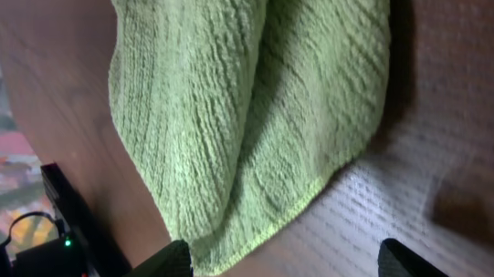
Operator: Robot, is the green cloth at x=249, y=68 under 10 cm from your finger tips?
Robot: Yes
